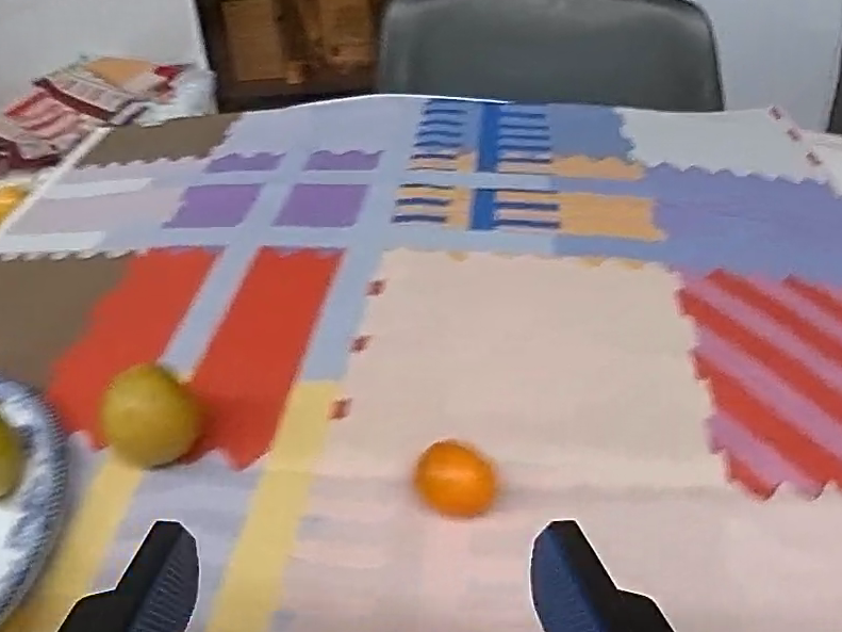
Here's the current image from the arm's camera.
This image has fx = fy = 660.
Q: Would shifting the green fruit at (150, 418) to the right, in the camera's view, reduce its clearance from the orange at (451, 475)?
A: Yes
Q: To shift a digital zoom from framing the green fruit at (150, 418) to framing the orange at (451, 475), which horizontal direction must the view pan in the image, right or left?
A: Right
